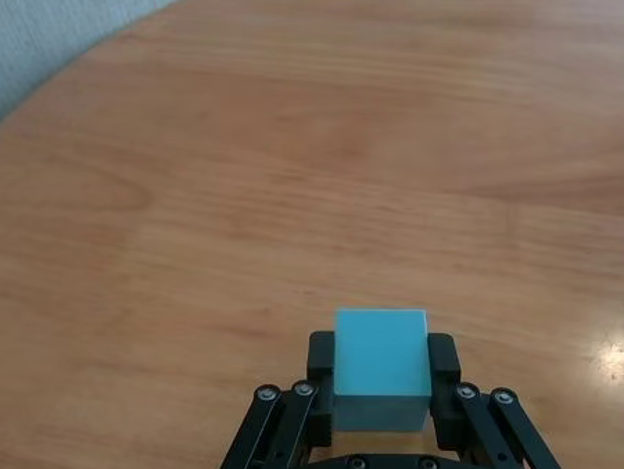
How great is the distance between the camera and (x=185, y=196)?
267 millimetres

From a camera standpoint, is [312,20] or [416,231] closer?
[416,231]

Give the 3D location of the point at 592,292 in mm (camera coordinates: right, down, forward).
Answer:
(114, 23, 215)

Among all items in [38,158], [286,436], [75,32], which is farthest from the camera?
[75,32]

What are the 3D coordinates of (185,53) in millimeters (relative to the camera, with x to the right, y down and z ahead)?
(-81, -117, 351)

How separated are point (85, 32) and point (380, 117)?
8.28 inches

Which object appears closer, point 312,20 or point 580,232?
point 580,232

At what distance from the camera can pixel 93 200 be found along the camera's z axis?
27.0 centimetres

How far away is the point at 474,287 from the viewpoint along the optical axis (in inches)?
8.69

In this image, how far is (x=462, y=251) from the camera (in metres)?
0.23

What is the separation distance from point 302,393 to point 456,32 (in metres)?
0.28

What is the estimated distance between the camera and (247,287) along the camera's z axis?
23.0 cm

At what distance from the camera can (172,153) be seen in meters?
0.29

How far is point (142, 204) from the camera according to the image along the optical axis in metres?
0.27

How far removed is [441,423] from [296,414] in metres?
0.04

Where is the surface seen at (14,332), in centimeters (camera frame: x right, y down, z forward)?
(-11.7, 3.9, 22.4)

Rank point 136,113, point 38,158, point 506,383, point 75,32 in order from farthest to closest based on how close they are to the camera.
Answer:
1. point 75,32
2. point 136,113
3. point 38,158
4. point 506,383

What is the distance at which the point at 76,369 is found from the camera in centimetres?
21.1

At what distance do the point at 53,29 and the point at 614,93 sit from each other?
34.3cm

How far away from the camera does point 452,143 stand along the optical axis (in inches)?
10.97

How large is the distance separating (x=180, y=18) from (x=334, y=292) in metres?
0.26

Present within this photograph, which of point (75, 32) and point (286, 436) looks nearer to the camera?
point (286, 436)

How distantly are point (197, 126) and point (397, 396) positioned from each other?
0.20 m
